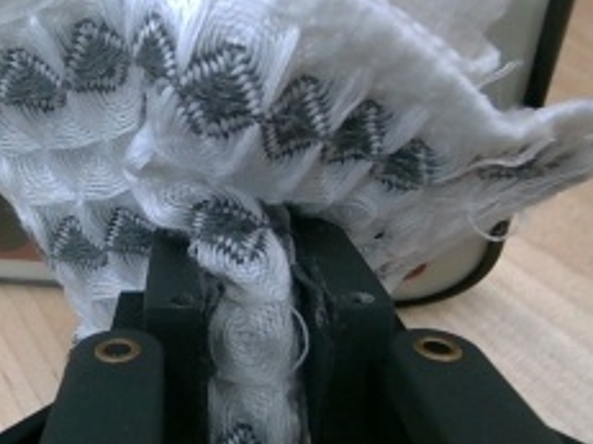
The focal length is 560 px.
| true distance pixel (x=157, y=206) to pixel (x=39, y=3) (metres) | 0.033 |
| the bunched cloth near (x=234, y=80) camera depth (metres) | 0.072 |
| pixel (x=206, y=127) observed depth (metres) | 0.076 |
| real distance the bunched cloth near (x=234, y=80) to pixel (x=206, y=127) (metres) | 0.008 |
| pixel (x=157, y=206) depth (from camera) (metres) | 0.084 |
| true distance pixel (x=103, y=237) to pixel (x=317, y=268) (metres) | 0.035 |
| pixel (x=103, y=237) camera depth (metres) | 0.087 |
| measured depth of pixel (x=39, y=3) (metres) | 0.069 |
